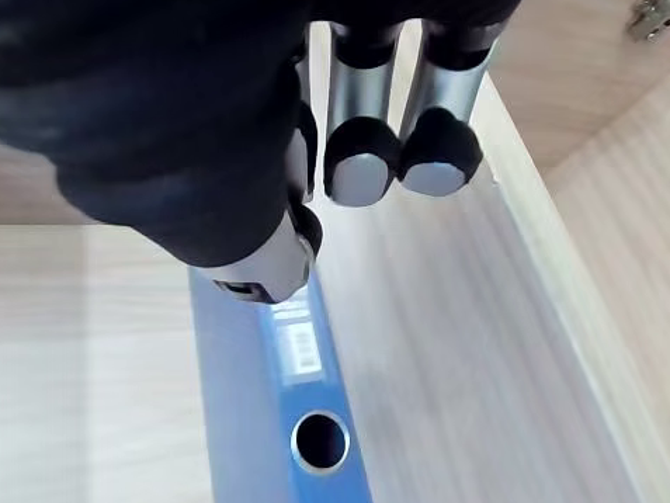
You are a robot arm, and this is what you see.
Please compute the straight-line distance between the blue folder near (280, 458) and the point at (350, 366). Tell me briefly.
roughly 7.0 cm
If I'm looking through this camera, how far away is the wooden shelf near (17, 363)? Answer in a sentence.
Its depth is about 35.2 cm.
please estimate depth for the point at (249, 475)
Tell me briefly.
Roughly 20.4 cm from the viewpoint.
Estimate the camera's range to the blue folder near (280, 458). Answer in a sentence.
The camera is 17.9 cm from the blue folder near (280, 458).
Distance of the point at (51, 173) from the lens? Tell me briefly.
Roughly 34.7 cm.
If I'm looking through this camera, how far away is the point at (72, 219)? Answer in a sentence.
I'd estimate 40.3 cm.
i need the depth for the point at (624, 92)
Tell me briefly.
46.1 cm.
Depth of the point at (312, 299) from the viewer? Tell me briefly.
18.3 cm.
